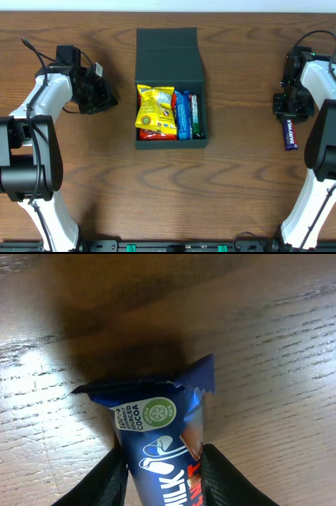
The alignment correction needed for the chocolate bar at pixel (x=147, y=411) in the gripper's frame is 0.1 inches left and 1.3 inches up.
